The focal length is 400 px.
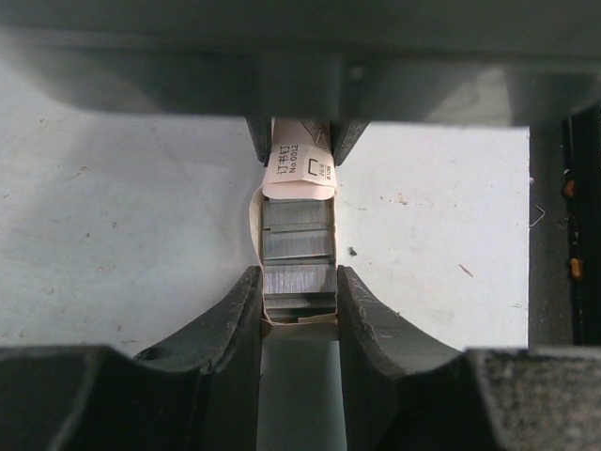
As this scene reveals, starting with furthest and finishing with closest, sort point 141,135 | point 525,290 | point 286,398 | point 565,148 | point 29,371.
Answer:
point 565,148
point 141,135
point 525,290
point 286,398
point 29,371

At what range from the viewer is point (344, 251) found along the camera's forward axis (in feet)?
0.534

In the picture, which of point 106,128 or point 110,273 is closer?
point 110,273

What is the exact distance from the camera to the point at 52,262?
0.511ft

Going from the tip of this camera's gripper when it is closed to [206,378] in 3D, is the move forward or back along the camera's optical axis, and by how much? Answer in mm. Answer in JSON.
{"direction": "back", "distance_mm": 98}

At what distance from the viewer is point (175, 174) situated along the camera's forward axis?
177 mm

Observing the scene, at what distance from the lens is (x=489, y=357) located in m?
0.034

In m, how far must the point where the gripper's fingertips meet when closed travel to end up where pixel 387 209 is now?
0.050

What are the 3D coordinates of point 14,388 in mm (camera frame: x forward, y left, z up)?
(33, 23, -13)

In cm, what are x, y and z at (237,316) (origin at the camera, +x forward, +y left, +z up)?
(9.6, 1.5, -2.2)

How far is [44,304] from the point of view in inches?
5.81

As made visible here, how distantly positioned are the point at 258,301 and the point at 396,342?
0.137 feet

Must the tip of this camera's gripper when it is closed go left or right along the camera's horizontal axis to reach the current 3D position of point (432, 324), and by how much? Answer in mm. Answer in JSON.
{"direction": "right", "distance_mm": 49}

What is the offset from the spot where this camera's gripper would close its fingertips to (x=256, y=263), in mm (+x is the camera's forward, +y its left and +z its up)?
(9, 18, 3)

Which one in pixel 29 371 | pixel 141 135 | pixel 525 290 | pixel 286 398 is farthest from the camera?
pixel 141 135

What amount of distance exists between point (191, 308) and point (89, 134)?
99mm

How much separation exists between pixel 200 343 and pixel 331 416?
0.074 meters

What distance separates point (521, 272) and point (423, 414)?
13.6 cm

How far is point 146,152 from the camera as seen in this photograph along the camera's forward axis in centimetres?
18.2

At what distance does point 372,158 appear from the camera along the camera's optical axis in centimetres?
18.6

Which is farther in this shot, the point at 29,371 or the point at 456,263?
the point at 456,263

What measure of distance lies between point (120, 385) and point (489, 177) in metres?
0.184

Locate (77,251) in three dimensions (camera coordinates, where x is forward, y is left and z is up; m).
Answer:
(0.158, 0.087, -0.010)

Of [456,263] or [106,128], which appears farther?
[106,128]

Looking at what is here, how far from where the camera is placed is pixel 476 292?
0.514ft

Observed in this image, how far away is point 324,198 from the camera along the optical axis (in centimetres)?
15.5
